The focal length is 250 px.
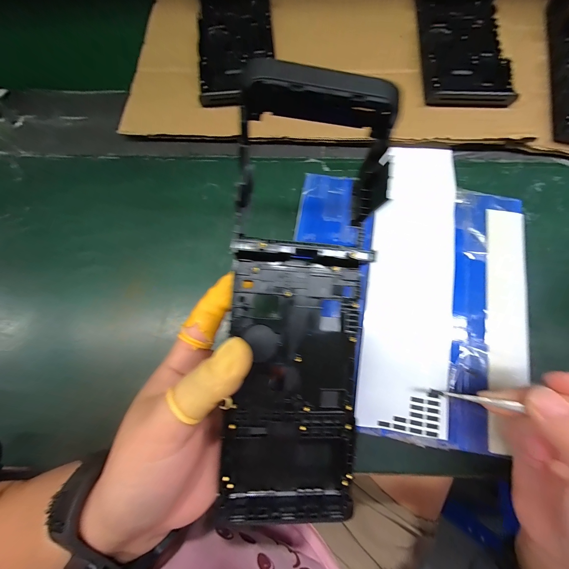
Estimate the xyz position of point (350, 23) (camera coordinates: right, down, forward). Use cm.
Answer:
(7.4, -29.1, 27.7)

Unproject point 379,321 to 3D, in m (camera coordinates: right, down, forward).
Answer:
(0.074, 0.029, 0.195)

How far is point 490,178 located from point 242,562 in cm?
36.8

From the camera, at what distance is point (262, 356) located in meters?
0.139

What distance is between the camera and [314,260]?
0.481ft

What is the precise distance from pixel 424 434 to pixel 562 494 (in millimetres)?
65

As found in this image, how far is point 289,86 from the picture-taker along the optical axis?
10.3cm

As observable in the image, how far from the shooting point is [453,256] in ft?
0.660

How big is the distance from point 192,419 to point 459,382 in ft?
0.611

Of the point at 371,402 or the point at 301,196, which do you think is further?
the point at 301,196

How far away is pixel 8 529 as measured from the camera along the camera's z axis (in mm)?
158

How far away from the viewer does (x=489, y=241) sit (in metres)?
0.209

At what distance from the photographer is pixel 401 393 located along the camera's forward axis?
0.183 meters

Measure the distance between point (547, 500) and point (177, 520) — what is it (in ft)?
0.642

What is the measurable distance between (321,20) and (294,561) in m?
0.522

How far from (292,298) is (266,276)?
19 mm

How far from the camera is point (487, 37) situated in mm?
245

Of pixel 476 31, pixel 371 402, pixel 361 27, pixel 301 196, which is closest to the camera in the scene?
pixel 371 402

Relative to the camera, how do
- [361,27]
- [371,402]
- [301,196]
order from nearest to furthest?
[371,402] < [301,196] < [361,27]

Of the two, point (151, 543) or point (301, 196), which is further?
point (301, 196)

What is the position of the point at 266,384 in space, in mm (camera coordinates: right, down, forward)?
(-10, 56, 138)

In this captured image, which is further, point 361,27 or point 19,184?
point 361,27

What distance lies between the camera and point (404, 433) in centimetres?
17.7
